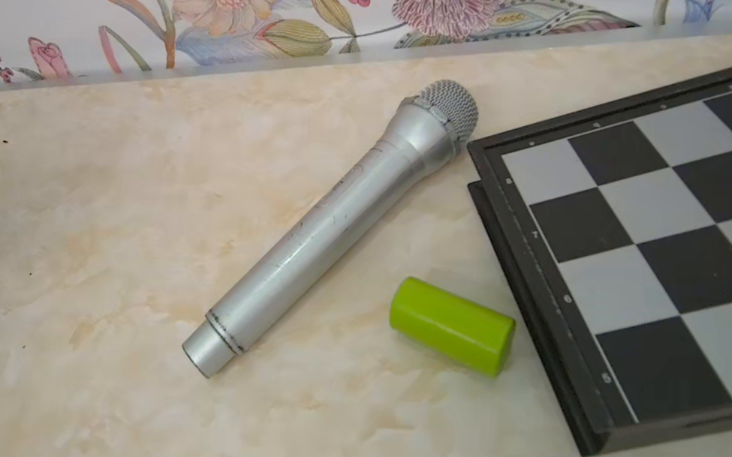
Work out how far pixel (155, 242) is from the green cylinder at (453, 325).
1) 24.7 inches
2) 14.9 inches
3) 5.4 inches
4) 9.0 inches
4
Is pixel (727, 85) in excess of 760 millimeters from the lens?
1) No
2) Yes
1
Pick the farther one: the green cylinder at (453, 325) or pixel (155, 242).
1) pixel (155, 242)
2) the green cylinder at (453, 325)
1
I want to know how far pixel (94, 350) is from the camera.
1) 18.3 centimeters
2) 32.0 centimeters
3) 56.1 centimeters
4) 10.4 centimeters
2
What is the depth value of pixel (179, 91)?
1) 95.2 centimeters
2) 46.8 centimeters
2
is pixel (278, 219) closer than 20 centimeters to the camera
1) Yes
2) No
2
